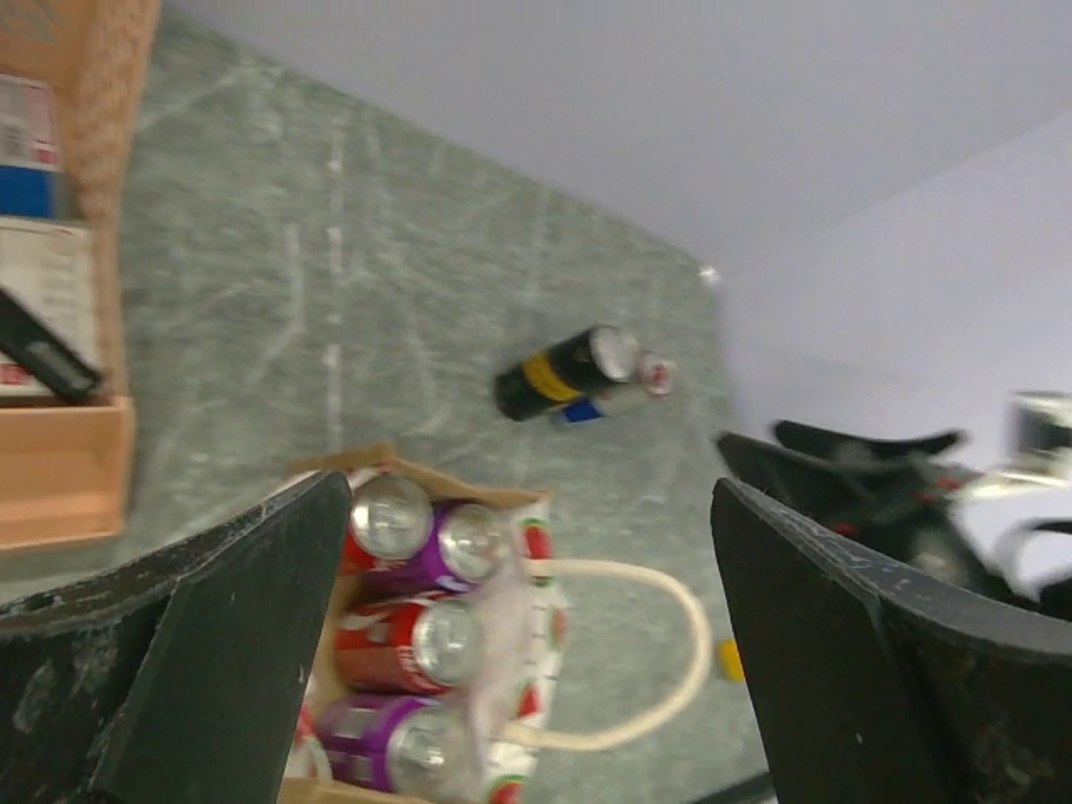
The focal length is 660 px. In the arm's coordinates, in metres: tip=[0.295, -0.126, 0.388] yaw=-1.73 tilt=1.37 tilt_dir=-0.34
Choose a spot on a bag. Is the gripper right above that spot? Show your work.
Bag: at (404, 464)
Spot straight below the gripper: (147, 623)
Offset right in the image ≈ 0.089 m
Offset up in the image ≈ 0.088 m
Image right, in the arm's axes = (cos(yaw), sin(yaw)) = (cos(-1.73), sin(-1.73)) = (-0.159, -0.987)
Image up, in the arm's axes = (-sin(yaw), cos(yaw)) = (0.987, -0.159)
Move = offset right * image right + offset up * image up = 0.089 * (-0.159, -0.987) + 0.088 * (0.987, -0.159) = (0.073, -0.102) m
Target = tip + move = (0.295, -0.126) + (0.073, -0.102) = (0.368, -0.228) m
Length of the move = sqrt(0.073^2 + (-0.102)^2) = 0.125 m
Lined up (within 0.02 m)? 0.125 >= 0.02, so no
